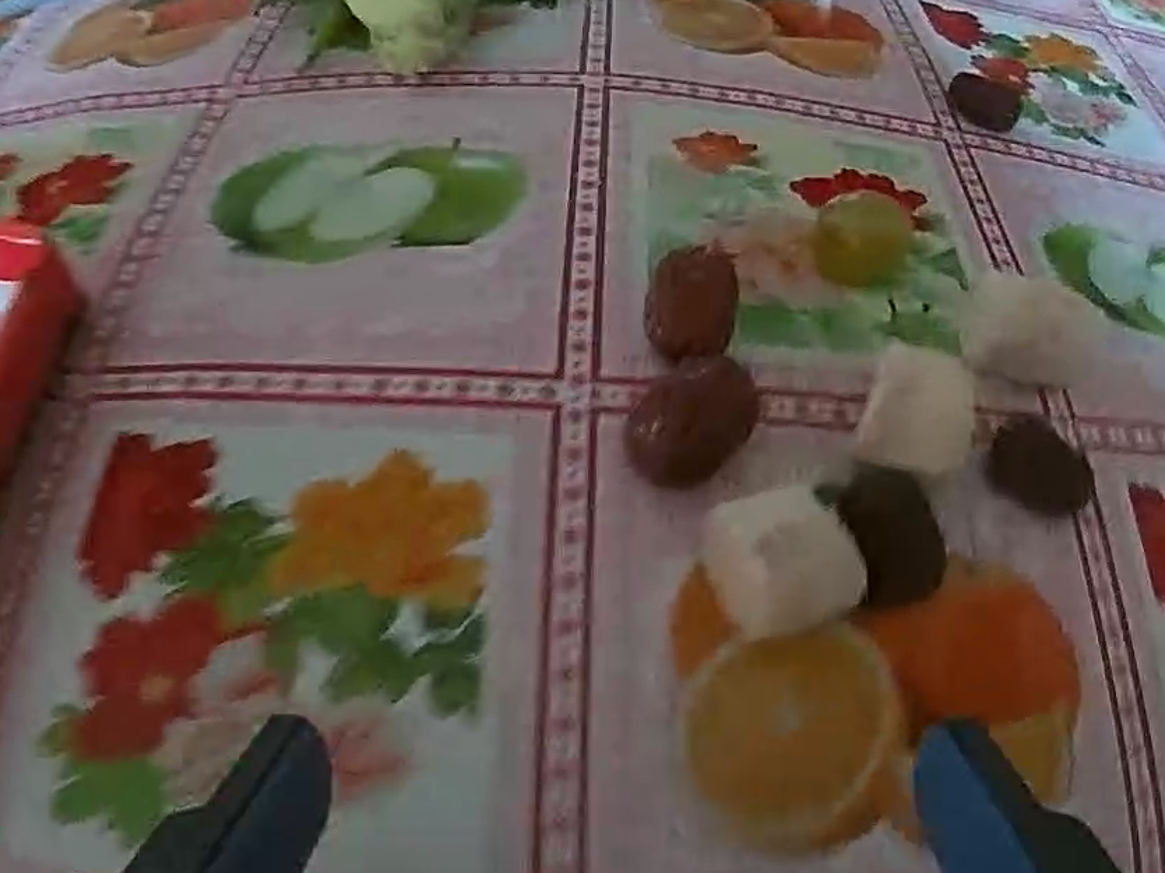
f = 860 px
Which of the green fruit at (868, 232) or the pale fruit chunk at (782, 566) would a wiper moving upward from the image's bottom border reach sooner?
The pale fruit chunk

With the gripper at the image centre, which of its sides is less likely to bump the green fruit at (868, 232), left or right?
Left

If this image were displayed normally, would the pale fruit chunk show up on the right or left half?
Right

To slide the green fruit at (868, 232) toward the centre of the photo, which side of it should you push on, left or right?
Right

